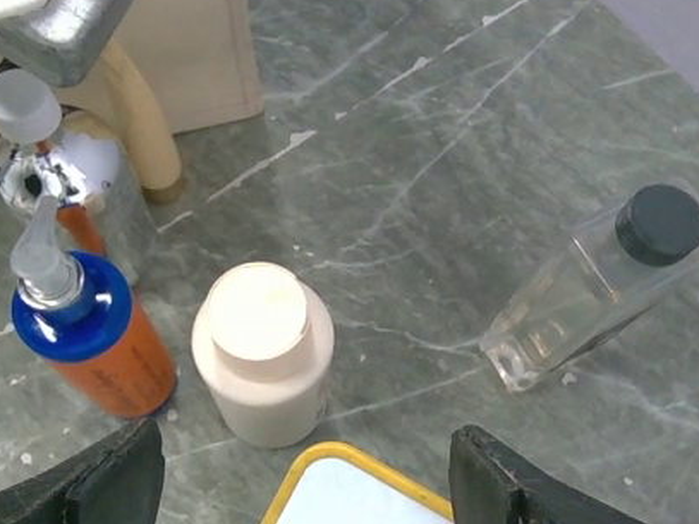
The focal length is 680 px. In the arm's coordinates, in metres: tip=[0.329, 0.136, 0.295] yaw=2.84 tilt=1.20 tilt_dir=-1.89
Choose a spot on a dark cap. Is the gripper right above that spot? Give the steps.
Dark cap: pixel (660, 222)
Going straight down, the gripper lands at: (312, 505)
Gap right in the image ≈ 0.151 m
Gap up in the image ≈ 0.118 m
Image right, in the arm's axes = (cos(yaw), sin(yaw)) = (cos(2.84), sin(2.84)) = (-0.955, 0.297)
Image up, in the arm's axes = (-sin(yaw), cos(yaw)) = (-0.297, -0.955)
Move = gap right × image right + gap up × image up = 0.151 × (-0.955, 0.297) + 0.118 × (-0.297, -0.955) = (-0.179, -0.068) m
Target = tip + move = (0.329, 0.136) + (-0.179, -0.068) = (0.150, 0.068) m
Distance to move = √((-0.179)² + (-0.068)²) = 0.191 m
Lined up (within 0.02 m)? 0.191 ≥ 0.02, so no
